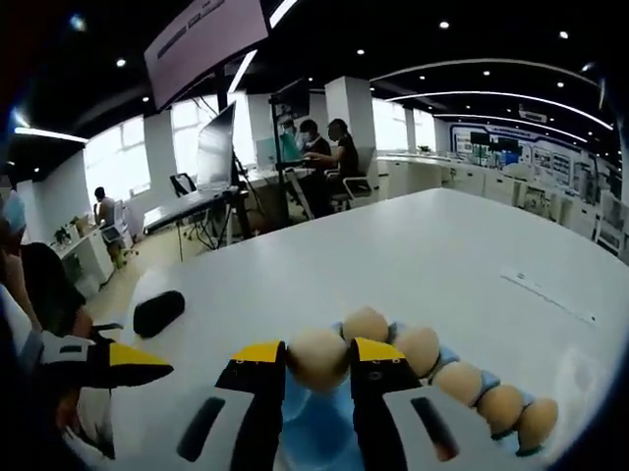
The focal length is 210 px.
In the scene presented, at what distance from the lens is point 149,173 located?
3111 mm

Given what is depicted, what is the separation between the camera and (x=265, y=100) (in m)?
3.793

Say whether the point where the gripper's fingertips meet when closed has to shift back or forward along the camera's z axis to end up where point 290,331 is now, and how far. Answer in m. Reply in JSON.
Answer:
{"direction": "forward", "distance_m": 0.096}

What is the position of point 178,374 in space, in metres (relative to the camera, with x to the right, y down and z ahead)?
(-0.155, 0.146, 0.157)

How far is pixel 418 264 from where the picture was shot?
31.9 cm

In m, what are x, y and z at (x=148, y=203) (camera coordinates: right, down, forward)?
(-3.611, -0.858, 3.291)

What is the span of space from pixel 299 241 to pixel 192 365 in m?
0.324

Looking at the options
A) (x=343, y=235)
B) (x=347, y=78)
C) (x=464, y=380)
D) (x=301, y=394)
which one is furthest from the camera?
(x=347, y=78)

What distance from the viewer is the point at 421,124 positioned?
5.470 m

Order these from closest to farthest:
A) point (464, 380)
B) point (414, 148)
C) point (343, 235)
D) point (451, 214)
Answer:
point (464, 380)
point (343, 235)
point (451, 214)
point (414, 148)

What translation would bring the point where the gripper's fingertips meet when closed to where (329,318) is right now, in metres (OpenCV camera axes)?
(0.003, 0.035, 0.110)

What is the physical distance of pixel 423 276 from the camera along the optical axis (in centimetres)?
28.7

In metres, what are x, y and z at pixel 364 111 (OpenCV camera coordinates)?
(1.003, -2.873, 3.758)

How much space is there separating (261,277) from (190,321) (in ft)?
0.460

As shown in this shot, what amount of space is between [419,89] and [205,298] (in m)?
6.294

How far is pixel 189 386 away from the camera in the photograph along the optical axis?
0.147 metres

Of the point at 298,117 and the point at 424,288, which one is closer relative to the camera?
the point at 424,288

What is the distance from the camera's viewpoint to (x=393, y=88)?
4.065m

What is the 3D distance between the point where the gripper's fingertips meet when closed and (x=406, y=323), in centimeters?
12.9

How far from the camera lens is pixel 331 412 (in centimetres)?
10.6

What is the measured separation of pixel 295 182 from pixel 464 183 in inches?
80.92

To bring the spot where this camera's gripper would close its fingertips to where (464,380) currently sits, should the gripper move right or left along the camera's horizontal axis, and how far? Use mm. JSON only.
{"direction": "right", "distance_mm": 84}

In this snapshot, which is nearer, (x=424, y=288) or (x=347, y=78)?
(x=424, y=288)

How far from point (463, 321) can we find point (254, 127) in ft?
15.820

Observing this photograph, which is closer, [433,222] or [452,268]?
[452,268]

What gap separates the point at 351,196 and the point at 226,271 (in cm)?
194.3

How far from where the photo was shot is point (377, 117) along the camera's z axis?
15.891 ft
